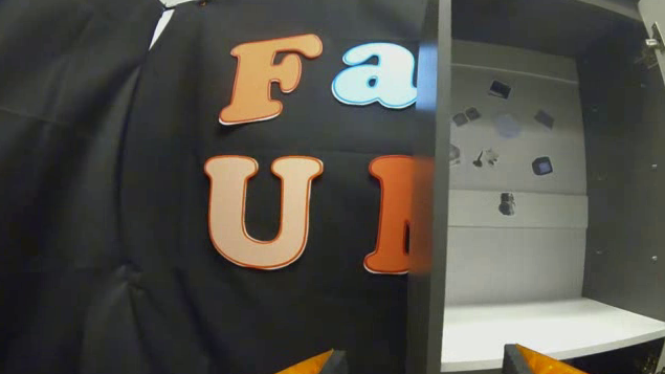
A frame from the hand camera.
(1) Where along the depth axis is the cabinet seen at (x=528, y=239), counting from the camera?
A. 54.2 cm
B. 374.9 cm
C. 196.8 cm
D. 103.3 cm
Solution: A. 54.2 cm
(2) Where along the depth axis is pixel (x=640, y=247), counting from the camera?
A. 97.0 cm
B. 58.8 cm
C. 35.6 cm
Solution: C. 35.6 cm
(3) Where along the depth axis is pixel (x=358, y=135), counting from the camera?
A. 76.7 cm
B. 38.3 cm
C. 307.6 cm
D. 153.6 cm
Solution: A. 76.7 cm
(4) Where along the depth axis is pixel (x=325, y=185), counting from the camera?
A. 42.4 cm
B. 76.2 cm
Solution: B. 76.2 cm
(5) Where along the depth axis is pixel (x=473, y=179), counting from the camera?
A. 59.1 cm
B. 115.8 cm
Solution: A. 59.1 cm
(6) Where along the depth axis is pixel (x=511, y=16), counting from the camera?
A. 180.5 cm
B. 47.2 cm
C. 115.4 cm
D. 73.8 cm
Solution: B. 47.2 cm
